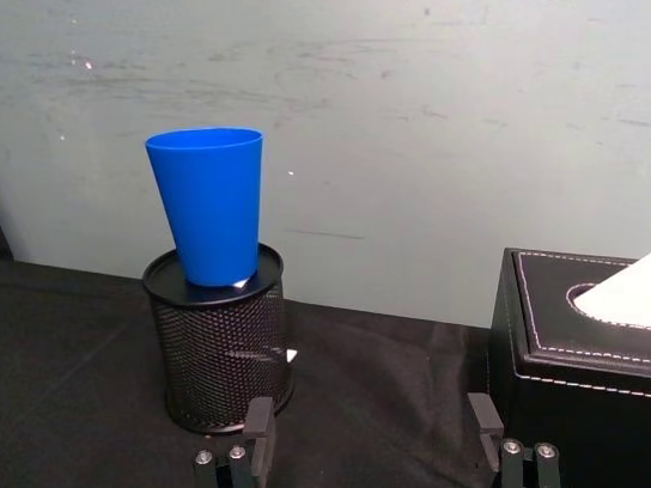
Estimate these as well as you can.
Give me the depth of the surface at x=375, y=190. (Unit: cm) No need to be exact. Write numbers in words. Sixty-five centimetres
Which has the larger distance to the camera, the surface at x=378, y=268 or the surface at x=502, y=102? The surface at x=378, y=268
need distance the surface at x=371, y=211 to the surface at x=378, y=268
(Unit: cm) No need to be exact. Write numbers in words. Nine centimetres
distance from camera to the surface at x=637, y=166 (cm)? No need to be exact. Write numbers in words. Fifty-four centimetres
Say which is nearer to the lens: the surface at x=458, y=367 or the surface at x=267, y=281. The surface at x=267, y=281
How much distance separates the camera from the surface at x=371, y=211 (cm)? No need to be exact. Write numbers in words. Sixty-seven centimetres
